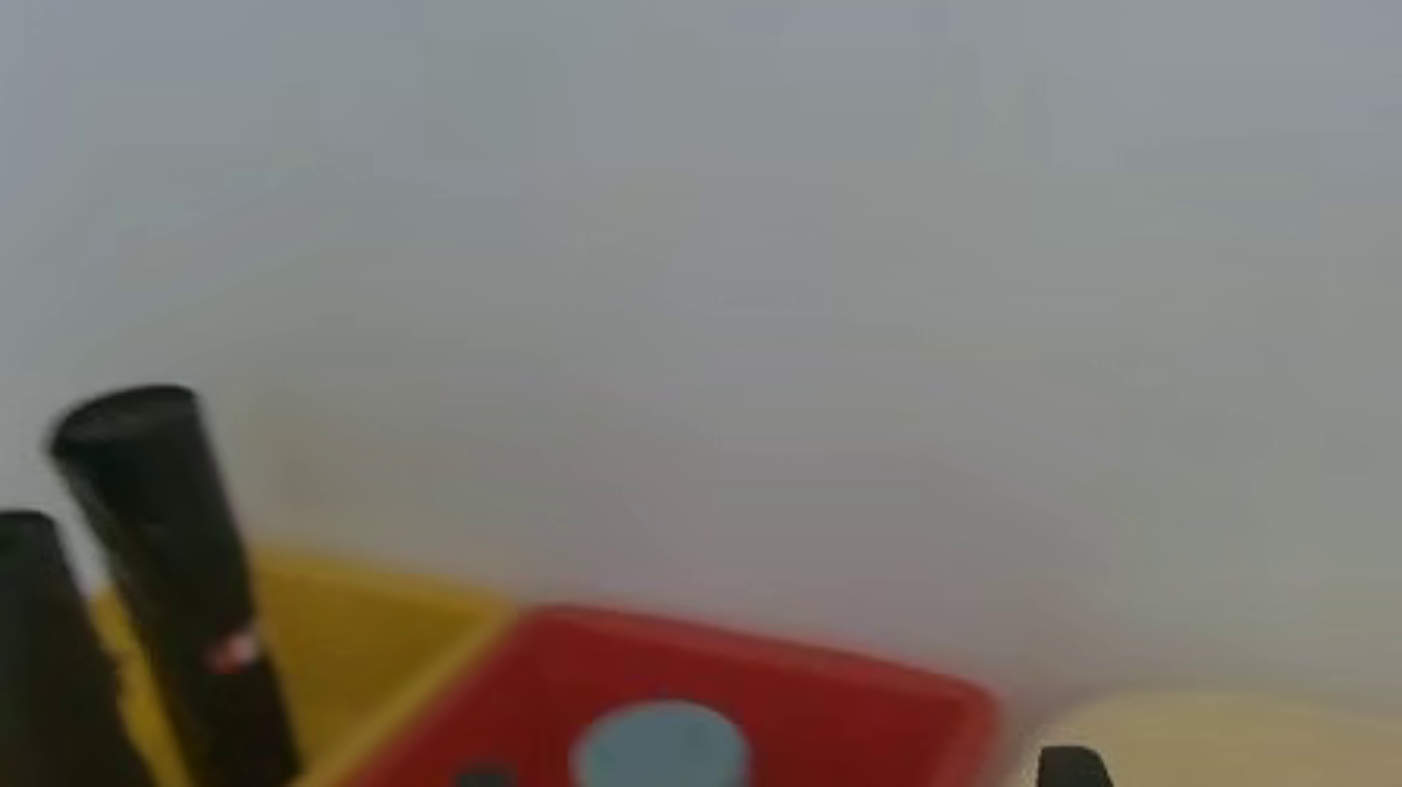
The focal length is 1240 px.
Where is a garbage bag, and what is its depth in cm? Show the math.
Position in the image: (164, 575)
Opposite edges: (132, 625), (248, 576)
Size in pixels = sqrt((248 - 132)^2 + (625 - 576)^2) = 126 px
Real size ≈ 4.1 cm
Distance from the camera = focal length * real size / size in pixels = 1240 * 4.1 / 126 = 40.3 cm
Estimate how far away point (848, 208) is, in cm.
35.4
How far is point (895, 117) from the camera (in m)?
0.34
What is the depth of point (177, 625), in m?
0.42
